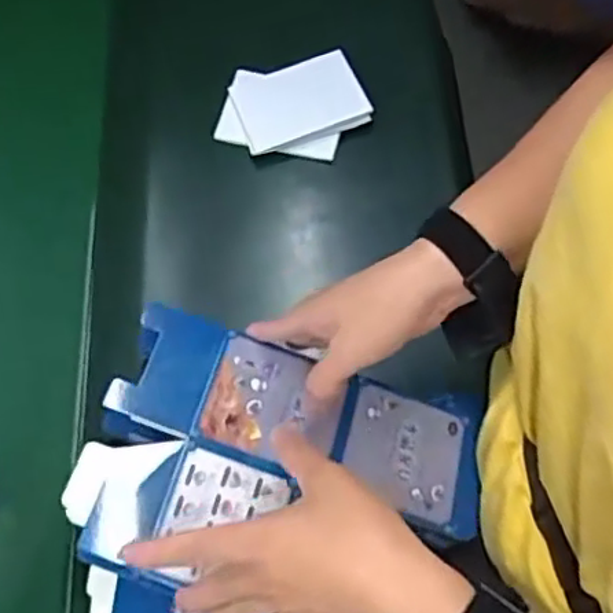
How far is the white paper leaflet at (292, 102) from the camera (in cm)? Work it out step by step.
Edges: (235, 119), (365, 91)
Actual size ≈ 11.7 cm
Size in pixels = √((365 - 235)² + (119 - 91)²) = 133 px
Focal length ≈ 770 px
Distance = focal length × actual size / size in pixels = 770 × 11.7 / 133 = 67.7 cm
